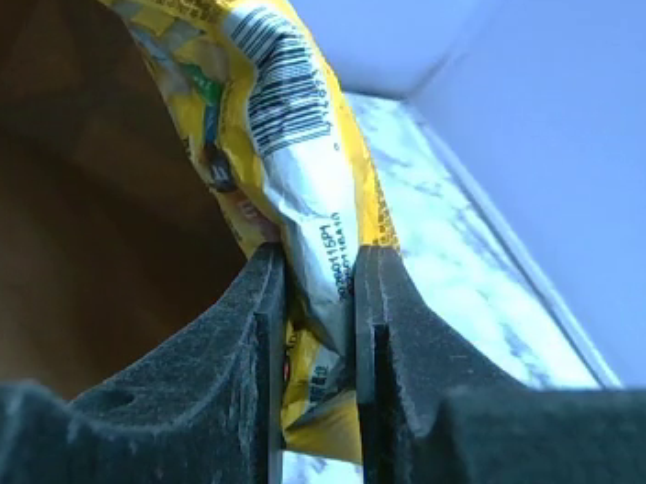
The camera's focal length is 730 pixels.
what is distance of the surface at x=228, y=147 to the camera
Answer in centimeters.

13.7 centimeters

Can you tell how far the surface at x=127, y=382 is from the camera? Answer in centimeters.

8.2 centimeters

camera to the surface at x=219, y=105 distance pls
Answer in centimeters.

14.1 centimeters

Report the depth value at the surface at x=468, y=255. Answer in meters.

0.751 meters

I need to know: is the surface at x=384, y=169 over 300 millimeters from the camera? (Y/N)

Y

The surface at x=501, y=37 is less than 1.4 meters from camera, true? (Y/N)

Y

